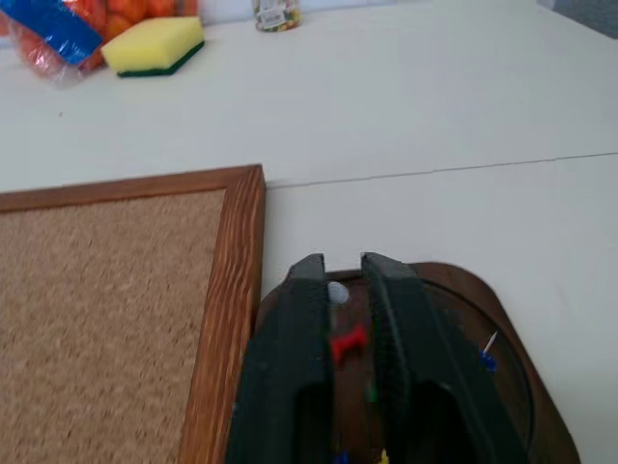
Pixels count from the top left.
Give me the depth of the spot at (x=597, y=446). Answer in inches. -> 4.4in
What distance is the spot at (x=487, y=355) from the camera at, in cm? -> 12.2cm
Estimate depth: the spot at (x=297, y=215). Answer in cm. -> 19.9cm
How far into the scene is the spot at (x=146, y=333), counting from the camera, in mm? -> 140mm
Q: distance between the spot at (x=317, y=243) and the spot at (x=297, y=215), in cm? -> 2.4cm
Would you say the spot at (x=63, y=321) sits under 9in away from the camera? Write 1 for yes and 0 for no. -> 1
